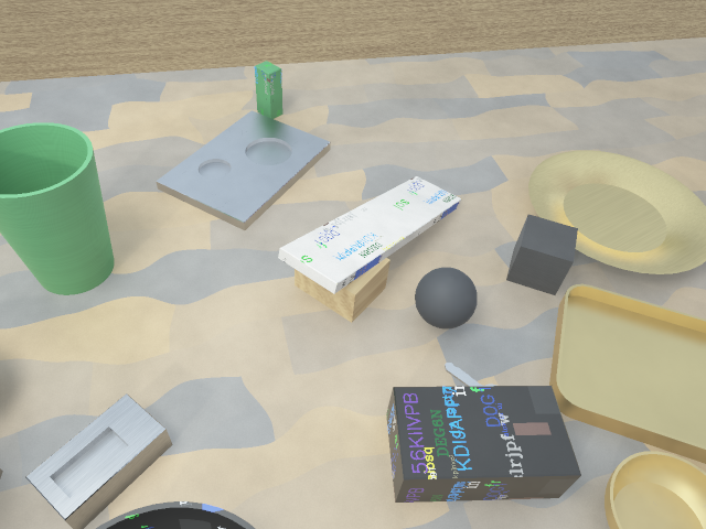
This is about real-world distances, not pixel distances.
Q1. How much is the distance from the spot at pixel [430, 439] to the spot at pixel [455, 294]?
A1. about 10.5 cm

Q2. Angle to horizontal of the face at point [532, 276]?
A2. about 90 deg

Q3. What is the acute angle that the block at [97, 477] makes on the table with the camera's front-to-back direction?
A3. about 33 deg

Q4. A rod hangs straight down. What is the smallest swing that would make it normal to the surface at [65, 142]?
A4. about 83 deg

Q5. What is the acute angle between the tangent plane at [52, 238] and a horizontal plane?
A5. about 83 deg

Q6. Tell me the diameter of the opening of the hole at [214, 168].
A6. about 2.9 cm

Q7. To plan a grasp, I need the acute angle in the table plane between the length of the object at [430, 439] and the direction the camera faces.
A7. about 83 deg

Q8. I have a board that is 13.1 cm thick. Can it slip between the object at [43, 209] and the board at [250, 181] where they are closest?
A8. no

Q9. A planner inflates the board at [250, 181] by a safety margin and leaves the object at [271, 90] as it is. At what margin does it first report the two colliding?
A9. about 0.7 cm

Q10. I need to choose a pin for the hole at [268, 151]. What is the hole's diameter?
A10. about 4.4 cm

